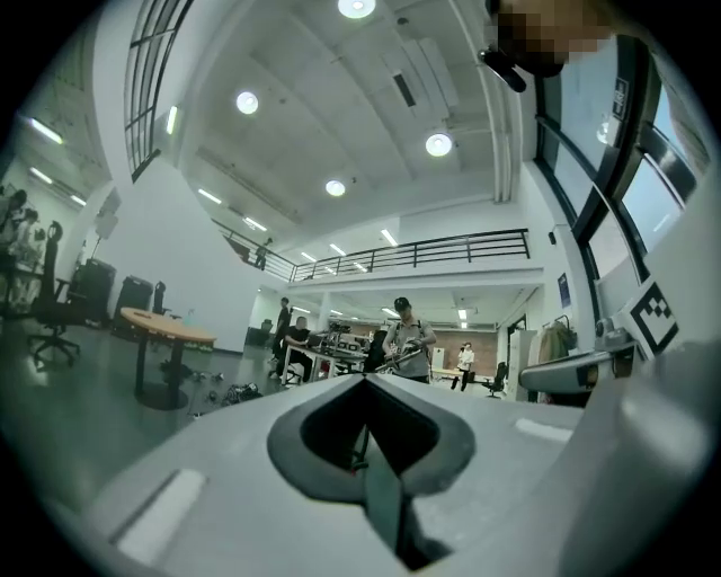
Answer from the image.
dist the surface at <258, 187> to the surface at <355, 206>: 13 feet
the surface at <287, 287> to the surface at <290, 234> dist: 9 feet
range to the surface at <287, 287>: 20 feet
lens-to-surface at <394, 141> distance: 11 feet
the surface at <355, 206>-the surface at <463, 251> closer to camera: the surface at <463, 251>
